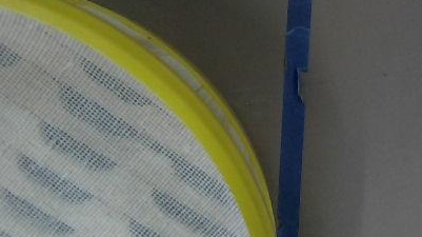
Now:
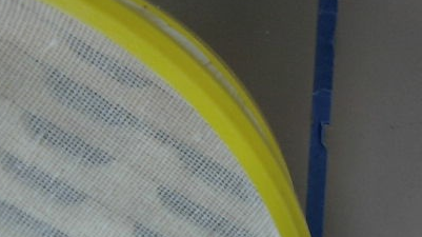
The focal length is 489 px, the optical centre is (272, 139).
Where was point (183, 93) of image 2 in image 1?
moved
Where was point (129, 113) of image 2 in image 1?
moved
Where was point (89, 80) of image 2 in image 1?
moved
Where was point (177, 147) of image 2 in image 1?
moved
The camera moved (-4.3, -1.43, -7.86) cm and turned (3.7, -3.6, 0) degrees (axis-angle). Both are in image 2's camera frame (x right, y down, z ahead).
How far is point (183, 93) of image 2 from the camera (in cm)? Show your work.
In image 1: it moved, so can't triangulate
Estimated depth ≈ 12.2 cm
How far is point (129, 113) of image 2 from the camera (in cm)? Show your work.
In image 1: it moved, so can't triangulate
Estimated depth ≈ 15.5 cm
